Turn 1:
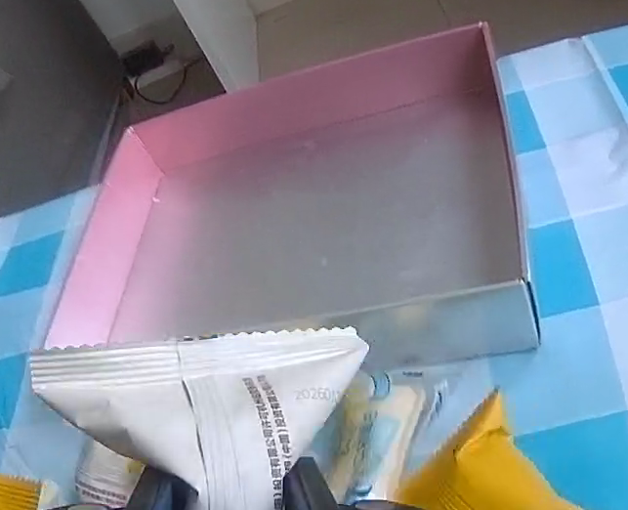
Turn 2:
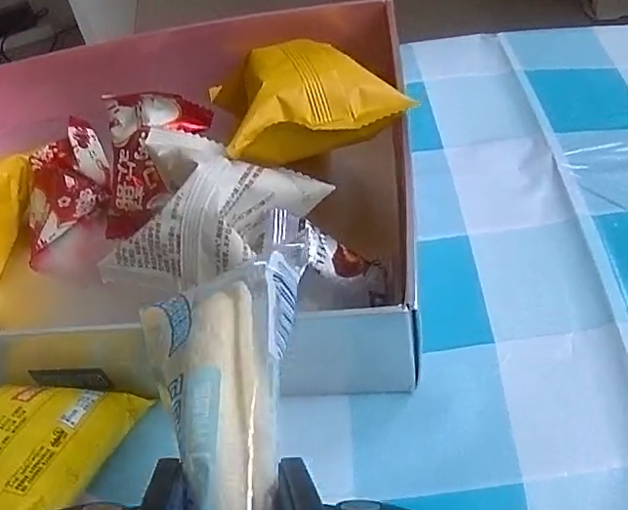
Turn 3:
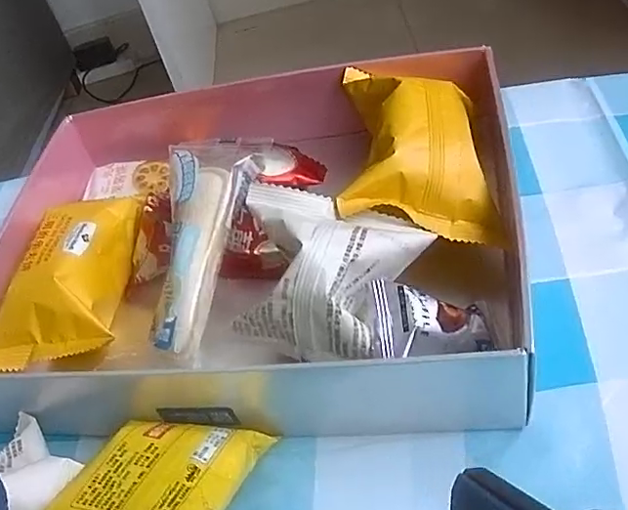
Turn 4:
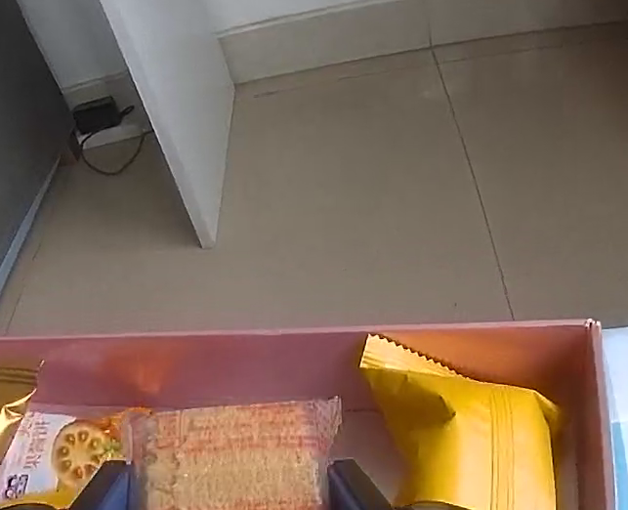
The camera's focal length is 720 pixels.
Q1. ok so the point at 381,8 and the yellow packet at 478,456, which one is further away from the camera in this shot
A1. point at 381,8

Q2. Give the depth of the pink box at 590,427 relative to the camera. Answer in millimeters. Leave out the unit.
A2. 204

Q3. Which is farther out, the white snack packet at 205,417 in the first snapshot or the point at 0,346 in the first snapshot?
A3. point at 0,346 in the first snapshot

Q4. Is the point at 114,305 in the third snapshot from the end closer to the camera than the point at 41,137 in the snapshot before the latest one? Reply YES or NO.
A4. YES.

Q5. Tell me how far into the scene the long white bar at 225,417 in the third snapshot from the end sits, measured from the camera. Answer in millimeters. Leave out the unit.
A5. 128

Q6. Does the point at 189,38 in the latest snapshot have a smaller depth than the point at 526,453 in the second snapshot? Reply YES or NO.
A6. NO.

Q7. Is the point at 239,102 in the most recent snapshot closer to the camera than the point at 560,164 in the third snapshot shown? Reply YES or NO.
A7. NO.

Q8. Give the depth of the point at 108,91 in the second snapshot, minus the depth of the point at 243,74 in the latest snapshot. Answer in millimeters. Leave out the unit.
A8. -778

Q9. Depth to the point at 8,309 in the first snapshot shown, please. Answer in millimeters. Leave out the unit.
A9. 477

